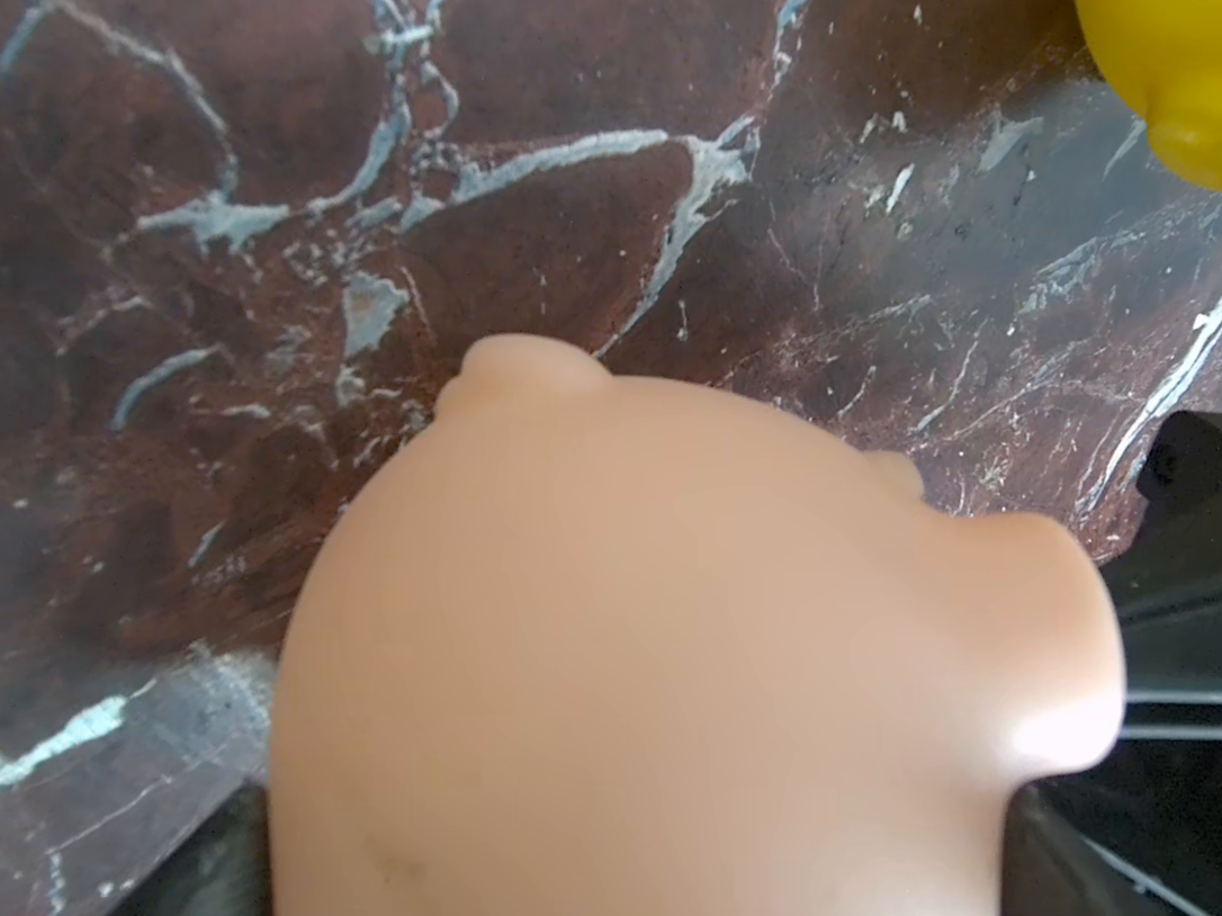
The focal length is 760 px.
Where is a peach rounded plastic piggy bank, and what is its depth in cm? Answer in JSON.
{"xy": [674, 705], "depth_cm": 7.3}
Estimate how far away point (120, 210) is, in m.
0.107
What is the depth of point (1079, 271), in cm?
23.3
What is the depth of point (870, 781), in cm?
7.3
